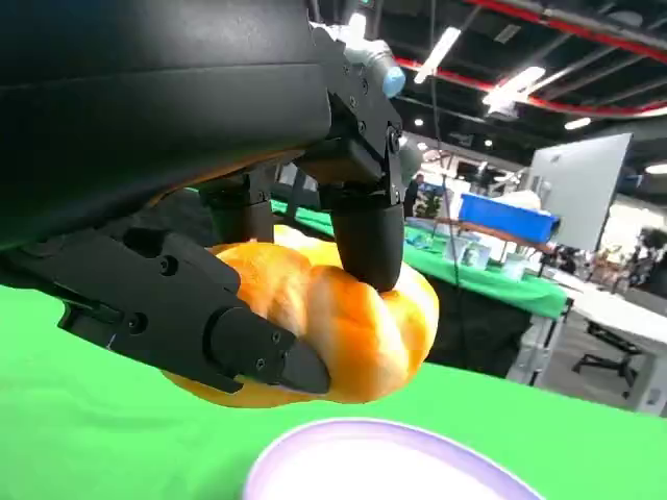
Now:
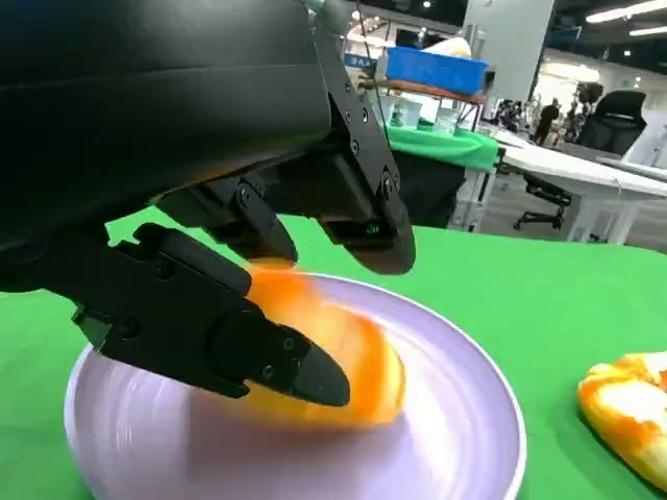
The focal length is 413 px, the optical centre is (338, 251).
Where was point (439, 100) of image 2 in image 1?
[505, 241]
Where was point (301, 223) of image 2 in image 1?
hidden
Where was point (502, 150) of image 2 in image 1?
[571, 300]
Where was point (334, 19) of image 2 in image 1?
[410, 159]
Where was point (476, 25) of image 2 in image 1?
[543, 177]
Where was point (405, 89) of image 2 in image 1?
[475, 230]
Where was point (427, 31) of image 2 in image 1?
[487, 166]
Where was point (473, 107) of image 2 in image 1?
[538, 251]
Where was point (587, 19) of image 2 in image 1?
[647, 169]
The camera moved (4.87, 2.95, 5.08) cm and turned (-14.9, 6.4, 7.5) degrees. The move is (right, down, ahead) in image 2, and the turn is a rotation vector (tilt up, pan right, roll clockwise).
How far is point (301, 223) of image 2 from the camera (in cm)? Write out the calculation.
Same point in image 1: hidden, so can't triangulate
Depth ≈ 47.4 cm
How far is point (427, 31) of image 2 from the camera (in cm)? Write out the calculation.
Same point in image 1: (487, 166)
Lens distortion: small
Corrected for the turn = (487, 166) rotated by (14.9, -6.4, -7.5) degrees = (428, 32)
Disparity in x = 428 - 427 = 1 px, too small to triangulate
Depth ≈ 551.3 cm
